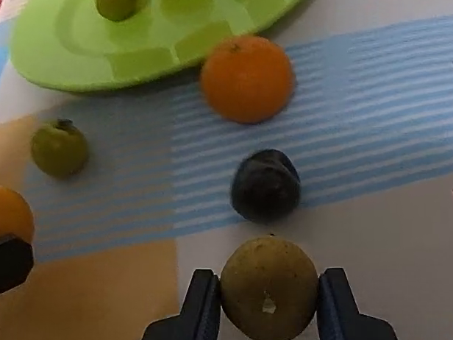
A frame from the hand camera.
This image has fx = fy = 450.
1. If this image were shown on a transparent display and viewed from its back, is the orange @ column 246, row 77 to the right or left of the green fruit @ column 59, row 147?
left
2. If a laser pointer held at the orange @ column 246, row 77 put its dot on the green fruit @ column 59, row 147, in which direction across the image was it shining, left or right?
left
